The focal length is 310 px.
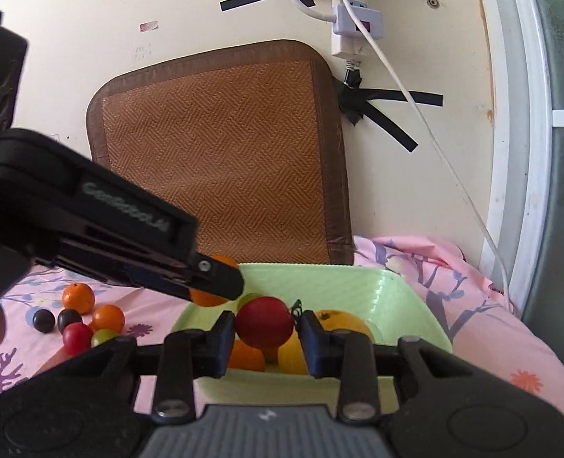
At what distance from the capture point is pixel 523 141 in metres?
0.37

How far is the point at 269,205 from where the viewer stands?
1.408ft

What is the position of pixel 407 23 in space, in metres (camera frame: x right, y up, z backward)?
(0.196, 0.317, -0.383)

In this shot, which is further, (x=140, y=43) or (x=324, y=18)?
(x=140, y=43)

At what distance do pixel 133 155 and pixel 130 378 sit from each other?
17.15 inches

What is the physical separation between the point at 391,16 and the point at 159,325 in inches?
20.32

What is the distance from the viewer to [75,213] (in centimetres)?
7.5

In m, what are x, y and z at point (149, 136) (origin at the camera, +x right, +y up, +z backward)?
(-0.194, 0.138, -0.424)

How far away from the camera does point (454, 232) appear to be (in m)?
0.46

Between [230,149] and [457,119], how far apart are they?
35.0cm

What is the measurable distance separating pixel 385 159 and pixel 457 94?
0.554 feet

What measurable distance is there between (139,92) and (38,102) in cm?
23.9

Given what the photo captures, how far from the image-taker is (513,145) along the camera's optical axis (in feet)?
1.23

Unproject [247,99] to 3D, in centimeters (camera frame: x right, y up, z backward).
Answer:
(-4.5, 17.7, -40.3)

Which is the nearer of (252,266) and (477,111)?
(252,266)

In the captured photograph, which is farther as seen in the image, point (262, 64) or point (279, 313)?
point (262, 64)

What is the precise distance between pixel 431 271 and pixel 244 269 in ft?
0.90

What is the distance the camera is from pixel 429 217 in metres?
0.45

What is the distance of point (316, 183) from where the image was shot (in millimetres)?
419

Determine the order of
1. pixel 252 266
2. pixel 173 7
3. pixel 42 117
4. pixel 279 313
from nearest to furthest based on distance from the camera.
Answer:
pixel 279 313 < pixel 252 266 < pixel 173 7 < pixel 42 117

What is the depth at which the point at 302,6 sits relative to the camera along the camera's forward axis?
0.32 metres

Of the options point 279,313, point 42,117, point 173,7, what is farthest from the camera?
point 42,117

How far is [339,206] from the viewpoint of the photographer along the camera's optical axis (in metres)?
0.43
